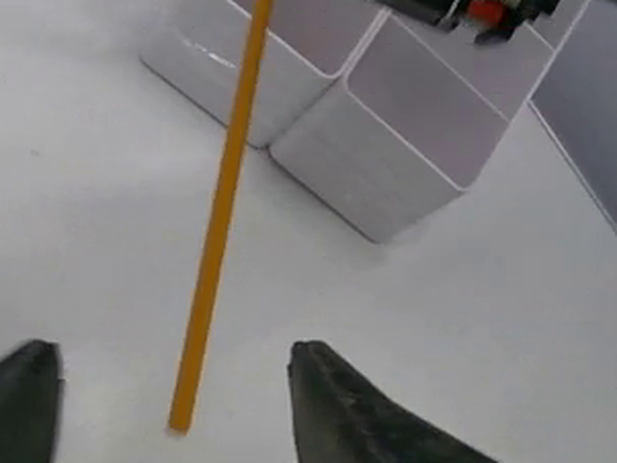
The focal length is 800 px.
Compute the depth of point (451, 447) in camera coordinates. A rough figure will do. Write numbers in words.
Four inches.
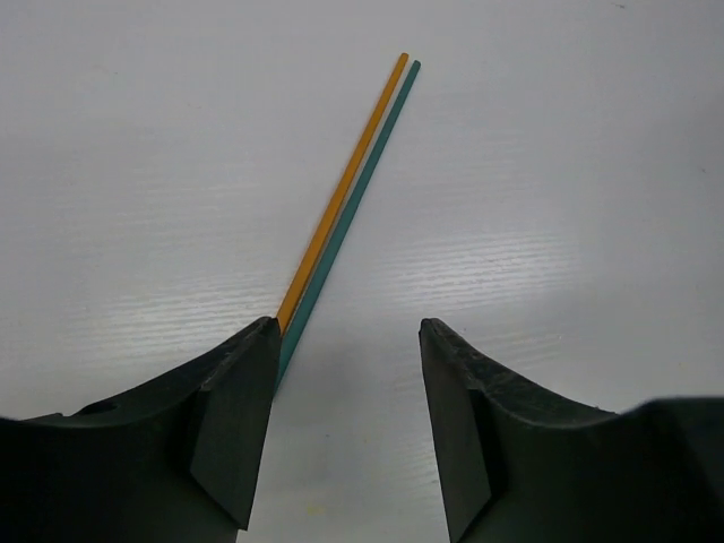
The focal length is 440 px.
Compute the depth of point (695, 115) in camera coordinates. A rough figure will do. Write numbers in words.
Ten inches.
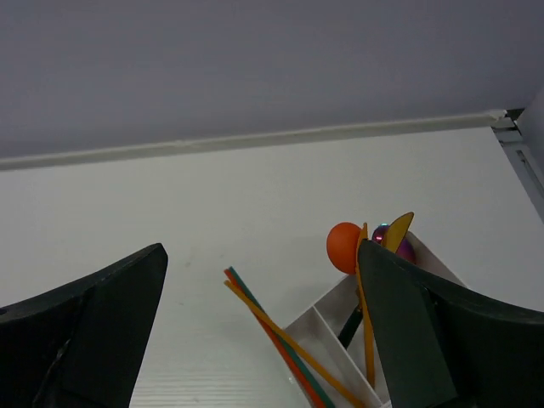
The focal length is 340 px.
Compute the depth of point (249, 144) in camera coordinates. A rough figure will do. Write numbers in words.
Twenty-one inches.
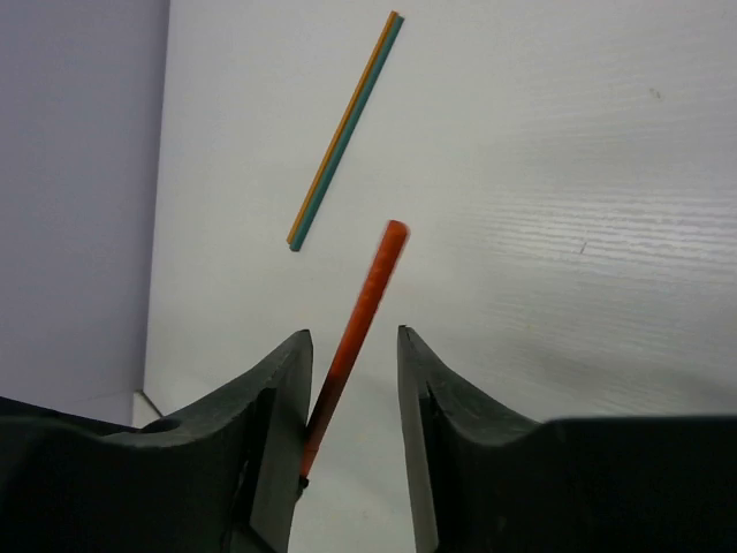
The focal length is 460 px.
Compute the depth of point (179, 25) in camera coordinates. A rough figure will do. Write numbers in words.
Twenty-five inches.
